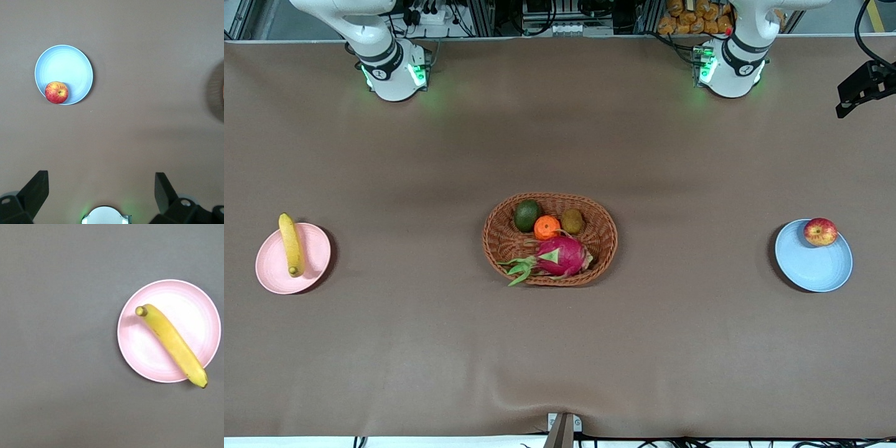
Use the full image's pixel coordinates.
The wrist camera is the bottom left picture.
physical length of the yellow banana at pixel (171, 345) (cm) = 18.9
the yellow banana at pixel (171, 345) physical width (cm) = 3.8
